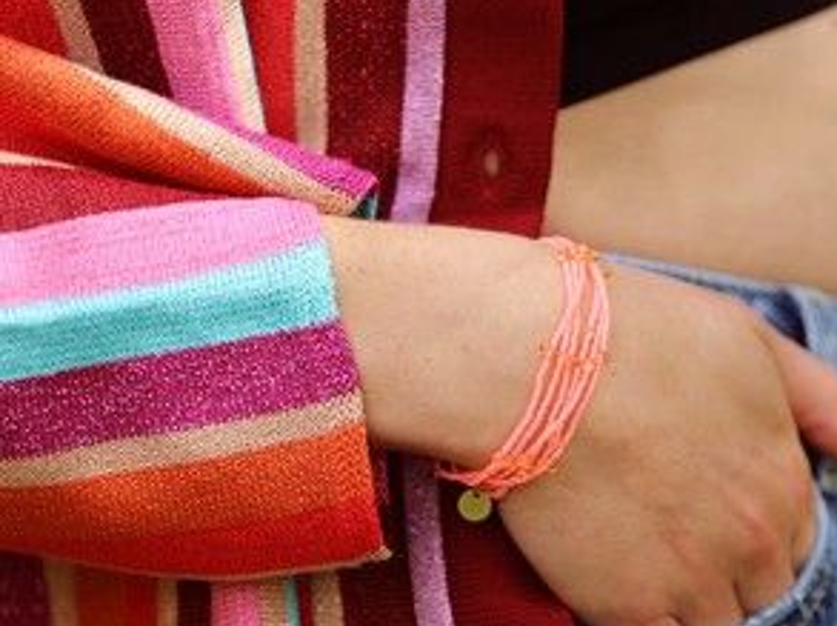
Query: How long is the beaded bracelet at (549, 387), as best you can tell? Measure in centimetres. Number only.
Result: 6.8
